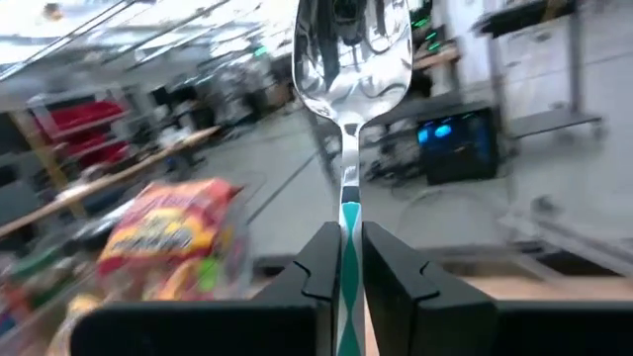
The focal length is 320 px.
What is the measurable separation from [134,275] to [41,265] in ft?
0.54

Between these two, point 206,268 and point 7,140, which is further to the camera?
point 7,140

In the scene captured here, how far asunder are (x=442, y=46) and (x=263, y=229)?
1.88 meters

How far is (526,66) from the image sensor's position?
111.56 inches

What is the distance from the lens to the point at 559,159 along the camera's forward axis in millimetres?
2058

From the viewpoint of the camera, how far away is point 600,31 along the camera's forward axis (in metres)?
2.71

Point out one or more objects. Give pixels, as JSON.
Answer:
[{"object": "spoon", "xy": [352, 60]}]

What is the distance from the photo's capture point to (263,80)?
5.42 metres

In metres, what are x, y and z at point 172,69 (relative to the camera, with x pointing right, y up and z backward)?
(-2.286, 1.717, -4.985)

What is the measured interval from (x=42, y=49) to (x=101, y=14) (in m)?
0.85

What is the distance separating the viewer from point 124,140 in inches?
164.55

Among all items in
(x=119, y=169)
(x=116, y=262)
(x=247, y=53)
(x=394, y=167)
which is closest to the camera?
(x=116, y=262)

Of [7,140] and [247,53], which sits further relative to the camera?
[247,53]

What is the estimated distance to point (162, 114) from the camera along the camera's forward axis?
16.218 ft

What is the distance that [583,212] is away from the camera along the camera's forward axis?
155.1 cm

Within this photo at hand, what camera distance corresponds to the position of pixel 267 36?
529.1cm

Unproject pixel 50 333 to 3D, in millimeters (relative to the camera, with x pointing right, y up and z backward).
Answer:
(-257, -149, -304)

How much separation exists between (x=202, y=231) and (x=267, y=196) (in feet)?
9.07
